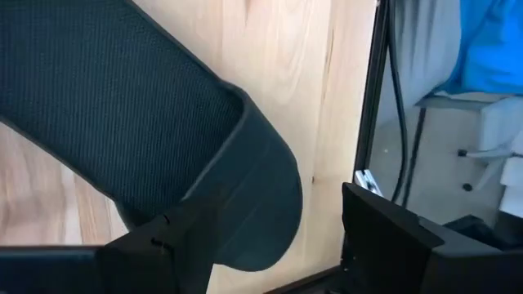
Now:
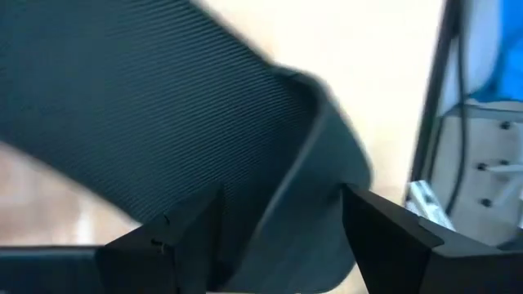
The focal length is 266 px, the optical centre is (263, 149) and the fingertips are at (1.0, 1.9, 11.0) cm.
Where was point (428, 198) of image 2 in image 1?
[369, 184]
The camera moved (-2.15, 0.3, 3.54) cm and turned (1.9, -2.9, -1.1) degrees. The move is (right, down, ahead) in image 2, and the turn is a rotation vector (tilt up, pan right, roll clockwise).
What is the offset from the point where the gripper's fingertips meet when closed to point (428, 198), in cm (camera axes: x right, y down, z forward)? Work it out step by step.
Same point in image 1: (369, 184)
Lens distortion: small
With the camera's turn undone = (369, 184) rotated by (-1.9, 2.9, 1.1) degrees = (385, 196)
Disparity in x = 385 - 428 = -43 px
Pixels from centre = 385 - 263 = 122 px
Depth = (focal length · move right - pixels from centre · move ahead) / disparity = (266 · (-2.15) - 122 · 3.54) / (-43) = (-571.9 - 431.88) / (-43) = -1003.78 / (-43) = 23.3 cm
Right of the camera ≈ 14.7 cm
Down from the camera ≈ 4.4 cm
From the fingertips = (right, down, depth) - fingertips = (14.7, 4.4, 23.3) - (1.0, 1.9, 11.0) = (13.7, 2.5, 12.3) cm
Between the fingers? no
